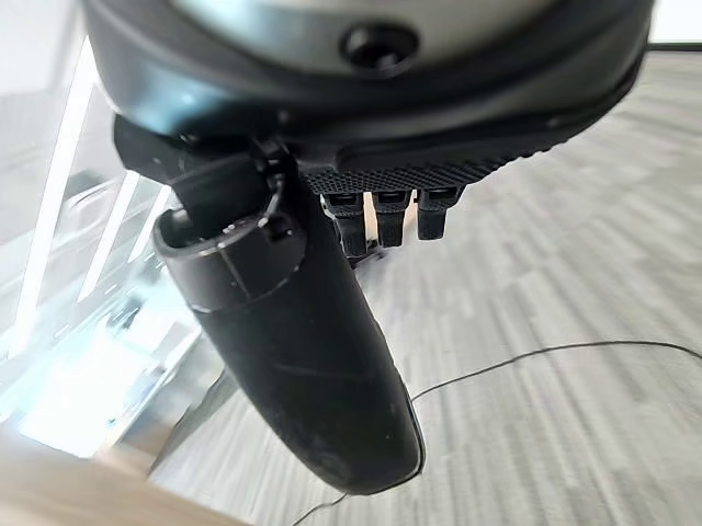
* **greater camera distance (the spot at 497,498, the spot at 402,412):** The spot at 497,498.
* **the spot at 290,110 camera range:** 0.046 m.
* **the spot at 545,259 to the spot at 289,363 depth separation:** 0.984 m.
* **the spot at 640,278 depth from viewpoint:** 0.784 m.
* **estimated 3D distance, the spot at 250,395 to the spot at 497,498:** 0.905 m.
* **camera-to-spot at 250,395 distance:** 0.062 m.
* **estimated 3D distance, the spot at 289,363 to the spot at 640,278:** 1.010 m.
